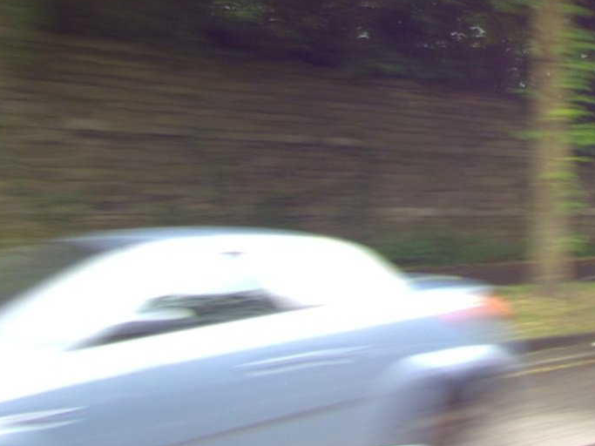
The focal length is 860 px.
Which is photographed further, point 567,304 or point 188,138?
point 188,138

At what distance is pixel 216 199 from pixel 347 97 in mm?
2886

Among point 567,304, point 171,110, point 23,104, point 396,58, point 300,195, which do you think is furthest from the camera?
point 396,58

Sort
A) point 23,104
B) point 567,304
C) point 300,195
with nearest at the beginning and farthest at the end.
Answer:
point 567,304, point 23,104, point 300,195

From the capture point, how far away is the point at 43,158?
12309 mm

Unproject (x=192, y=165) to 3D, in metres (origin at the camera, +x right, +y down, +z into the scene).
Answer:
(-1.45, -0.82, 13.23)

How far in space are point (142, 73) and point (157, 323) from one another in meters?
8.38

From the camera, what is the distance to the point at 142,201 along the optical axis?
42.3ft

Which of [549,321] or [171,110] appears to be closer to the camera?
[549,321]

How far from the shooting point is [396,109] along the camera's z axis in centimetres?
1494

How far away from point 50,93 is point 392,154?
5.41 m

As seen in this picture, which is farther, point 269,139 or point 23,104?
point 269,139

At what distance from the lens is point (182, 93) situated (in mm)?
13228

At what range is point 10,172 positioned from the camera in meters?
12.1

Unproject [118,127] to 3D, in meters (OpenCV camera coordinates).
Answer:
(-2.40, -1.29, 12.80)

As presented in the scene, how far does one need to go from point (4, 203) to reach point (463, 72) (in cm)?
867

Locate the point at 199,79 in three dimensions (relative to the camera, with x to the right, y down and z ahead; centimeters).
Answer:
(-138, -204, 1335)

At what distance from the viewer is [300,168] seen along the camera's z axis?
46.0ft

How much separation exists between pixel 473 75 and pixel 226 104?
558 cm

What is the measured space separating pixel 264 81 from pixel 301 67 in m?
0.71

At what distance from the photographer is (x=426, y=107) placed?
601 inches

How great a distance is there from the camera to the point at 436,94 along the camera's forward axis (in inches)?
605

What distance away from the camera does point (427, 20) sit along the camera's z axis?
50.8 ft
